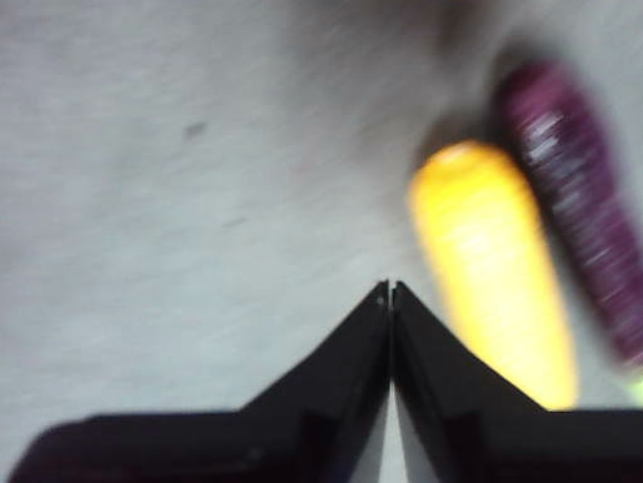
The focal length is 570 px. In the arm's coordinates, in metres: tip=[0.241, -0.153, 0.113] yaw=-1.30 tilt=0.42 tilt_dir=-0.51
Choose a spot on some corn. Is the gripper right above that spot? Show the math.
Corn: pixel (494, 267)
Where the gripper would land: (316, 236)
Error right in the image ≈ 0.062 m
Error up in the image ≈ -0.010 m
Image right, in the arm's axes = (cos(yaw), sin(yaw)) = (cos(-1.30), sin(-1.30)) = (0.267, -0.964)
Image up, in the arm's axes = (-sin(yaw), cos(yaw)) = (0.964, 0.267)
Move = error right * image right + error up * image up = 0.062 * (0.267, -0.964) + (-0.010) * (0.964, 0.267) = (0.007, -0.062) m
Goal = tip + move = (0.241, -0.153) + (0.007, -0.062) = (0.248, -0.215) m
Length of the move = sqrt(0.007^2 + (-0.062)^2) = 0.062 m
Lined up (within 0.02 m)? 0.062 >= 0.02, so no
